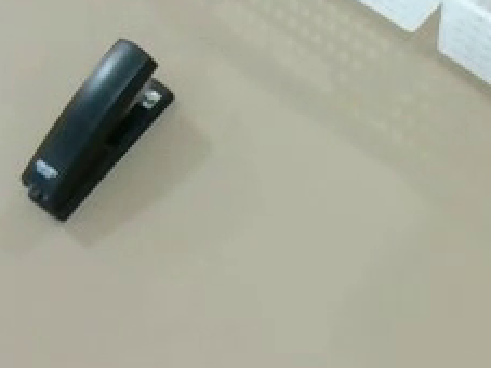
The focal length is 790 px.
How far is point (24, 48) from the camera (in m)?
0.566
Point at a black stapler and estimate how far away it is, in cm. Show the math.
Position in the image: (120, 100)
Edges: (33, 200), (153, 61)
Apparent span = √((153 - 33)² + (200 - 61)²) = 184 px
Real span ≈ 11.7 cm
Depth = focal length × real span / apparent span = 790 × 11.7 / 184 = 50.2 cm
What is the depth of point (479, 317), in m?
0.479
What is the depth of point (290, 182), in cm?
51.8
